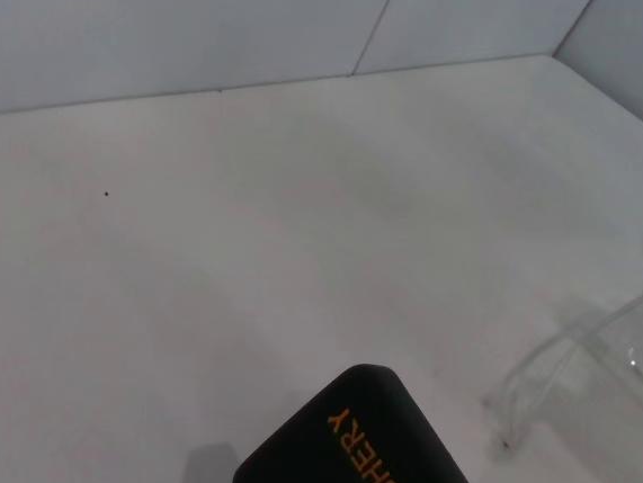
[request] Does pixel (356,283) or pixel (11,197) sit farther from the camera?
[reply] pixel (356,283)
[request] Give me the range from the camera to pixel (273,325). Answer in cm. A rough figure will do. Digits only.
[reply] 32
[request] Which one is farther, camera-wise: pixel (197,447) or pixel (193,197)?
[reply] pixel (193,197)
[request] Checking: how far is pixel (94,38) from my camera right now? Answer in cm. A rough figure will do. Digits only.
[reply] 36
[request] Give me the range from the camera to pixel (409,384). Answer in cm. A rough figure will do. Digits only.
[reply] 33
